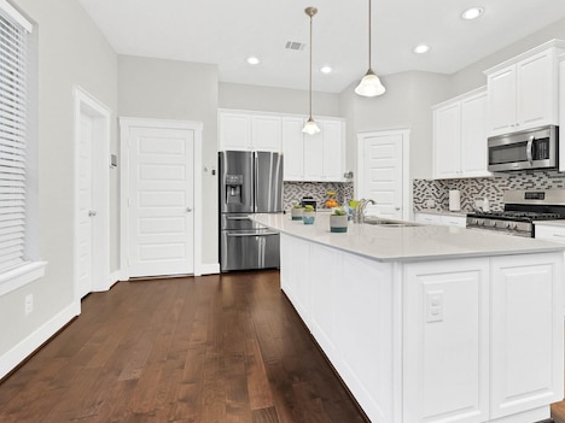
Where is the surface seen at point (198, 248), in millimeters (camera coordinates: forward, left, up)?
(4895, 1150, -511)

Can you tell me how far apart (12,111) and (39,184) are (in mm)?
525

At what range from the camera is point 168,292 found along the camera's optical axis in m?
4.12

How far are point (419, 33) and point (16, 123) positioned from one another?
3842 mm

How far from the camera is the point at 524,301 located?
59.1 inches

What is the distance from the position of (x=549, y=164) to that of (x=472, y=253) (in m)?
2.42

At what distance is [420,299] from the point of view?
1.38 m

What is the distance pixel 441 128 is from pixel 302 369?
12.9 ft

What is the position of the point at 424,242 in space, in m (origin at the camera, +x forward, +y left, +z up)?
(1.67, -0.72, -0.16)

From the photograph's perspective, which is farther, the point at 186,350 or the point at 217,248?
the point at 217,248

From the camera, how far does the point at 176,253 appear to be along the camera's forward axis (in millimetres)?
4869

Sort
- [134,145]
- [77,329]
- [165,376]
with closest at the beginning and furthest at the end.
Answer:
[165,376]
[77,329]
[134,145]

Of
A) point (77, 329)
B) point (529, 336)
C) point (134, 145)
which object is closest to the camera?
point (529, 336)

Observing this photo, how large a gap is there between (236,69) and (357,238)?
395 cm

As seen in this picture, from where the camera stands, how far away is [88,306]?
144 inches

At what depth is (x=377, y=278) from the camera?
1.51 meters

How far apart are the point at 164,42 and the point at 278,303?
11.0 feet

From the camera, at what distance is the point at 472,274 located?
143cm

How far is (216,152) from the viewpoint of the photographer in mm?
4885

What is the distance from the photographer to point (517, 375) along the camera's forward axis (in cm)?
151

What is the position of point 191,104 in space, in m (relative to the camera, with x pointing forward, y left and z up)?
(4.74, 1.24, 1.50)

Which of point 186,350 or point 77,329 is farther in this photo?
point 77,329
